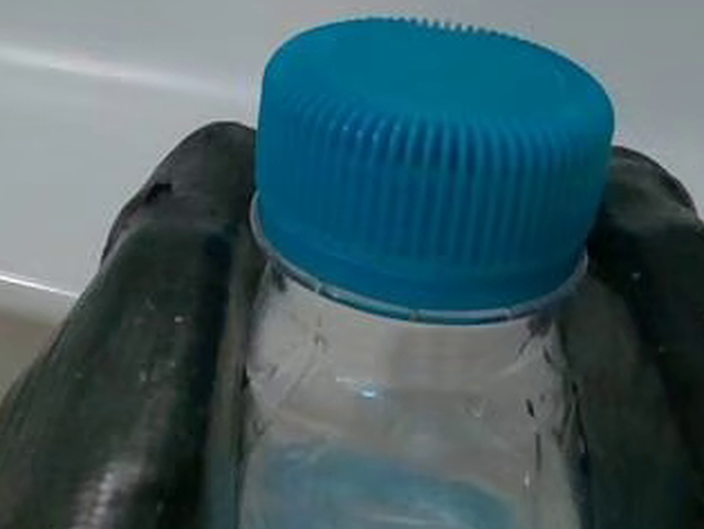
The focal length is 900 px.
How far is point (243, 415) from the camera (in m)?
0.072
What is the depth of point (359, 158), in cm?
6.6
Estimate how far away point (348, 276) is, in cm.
7.0
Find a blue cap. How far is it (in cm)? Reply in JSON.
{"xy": [433, 158], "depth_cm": 6.5}
